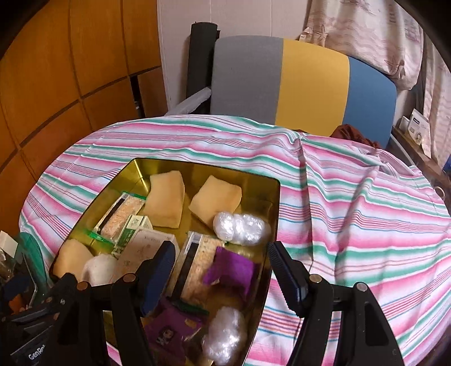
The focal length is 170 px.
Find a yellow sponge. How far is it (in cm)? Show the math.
Pixel: (216, 196)
Edges: (201, 220), (229, 183)
Size in the image = sqrt((229 - 201)^2 + (220 - 183)^2) = 46 px
Actual size ≈ 7.0 cm
Depth = focal length * actual size / size in the image = 170 * 7.0 / 46 = 25.9 cm
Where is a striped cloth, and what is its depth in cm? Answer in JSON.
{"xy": [359, 215], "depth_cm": 23.8}
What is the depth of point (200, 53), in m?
0.778
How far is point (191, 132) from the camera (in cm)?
44.8
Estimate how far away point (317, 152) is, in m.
0.385
